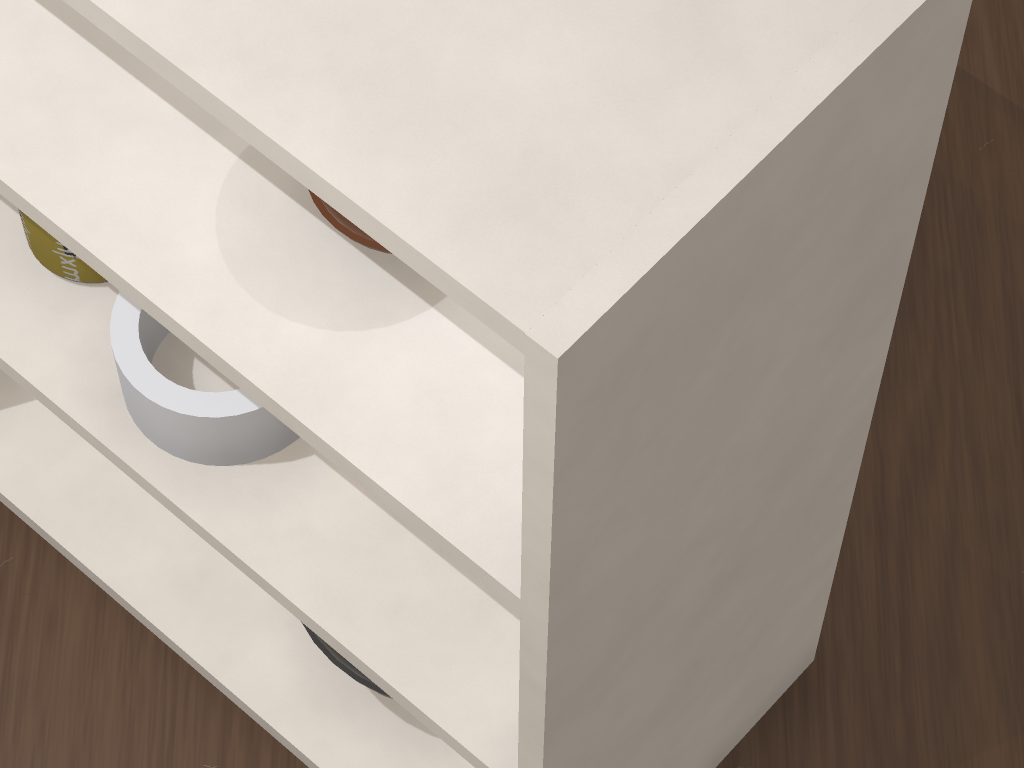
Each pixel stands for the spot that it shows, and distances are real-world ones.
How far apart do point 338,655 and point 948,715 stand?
0.334 metres

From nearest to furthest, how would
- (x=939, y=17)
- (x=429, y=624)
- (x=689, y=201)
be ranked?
(x=689, y=201), (x=939, y=17), (x=429, y=624)

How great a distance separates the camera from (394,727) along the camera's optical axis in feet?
4.854

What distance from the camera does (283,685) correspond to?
4.893 feet

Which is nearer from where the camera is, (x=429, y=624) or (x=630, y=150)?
(x=630, y=150)

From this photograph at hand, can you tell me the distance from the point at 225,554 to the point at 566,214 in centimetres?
44.7

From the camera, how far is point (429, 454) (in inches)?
43.48

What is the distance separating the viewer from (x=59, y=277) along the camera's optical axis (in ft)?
4.538

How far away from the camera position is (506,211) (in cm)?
92.1

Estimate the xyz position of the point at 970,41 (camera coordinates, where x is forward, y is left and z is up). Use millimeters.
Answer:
(1728, -288, 215)

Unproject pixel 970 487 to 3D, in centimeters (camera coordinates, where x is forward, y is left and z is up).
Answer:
(157.0, -26.1, -5.9)

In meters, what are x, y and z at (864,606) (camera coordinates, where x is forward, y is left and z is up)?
(1.532, -0.196, -0.124)

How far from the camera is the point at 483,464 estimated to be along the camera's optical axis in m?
1.102

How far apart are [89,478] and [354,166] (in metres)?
0.663

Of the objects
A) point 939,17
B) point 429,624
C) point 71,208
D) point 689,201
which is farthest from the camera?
point 429,624

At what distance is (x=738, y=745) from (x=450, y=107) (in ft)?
2.088

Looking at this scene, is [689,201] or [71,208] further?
[71,208]

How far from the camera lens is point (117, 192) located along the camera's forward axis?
1167 mm

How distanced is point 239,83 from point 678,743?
0.544m

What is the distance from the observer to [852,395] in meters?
1.225

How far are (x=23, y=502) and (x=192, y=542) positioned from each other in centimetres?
9.9

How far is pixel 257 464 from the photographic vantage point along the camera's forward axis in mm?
1330
